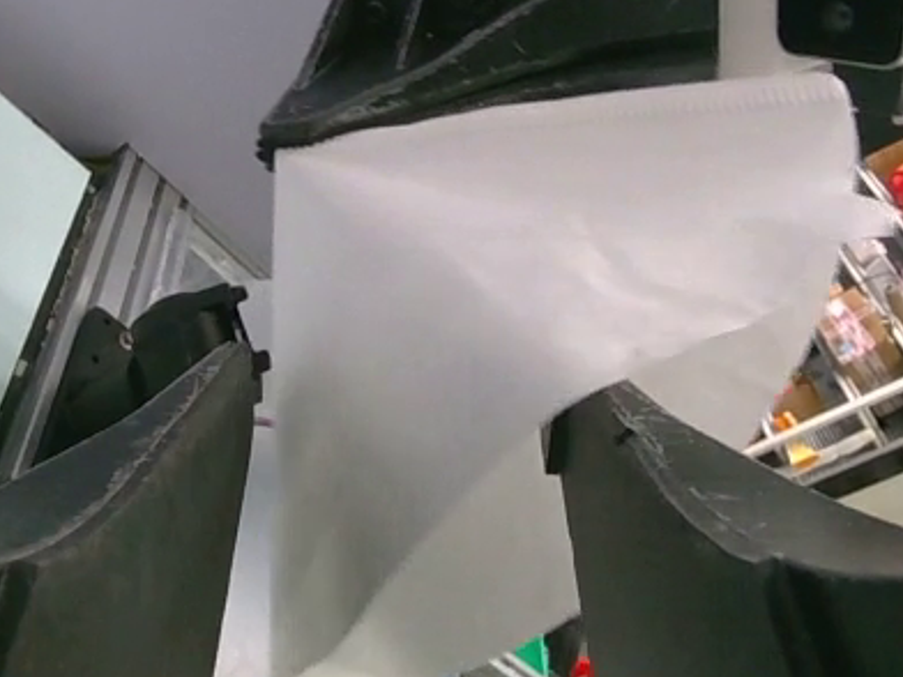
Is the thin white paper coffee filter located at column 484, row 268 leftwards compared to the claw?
no

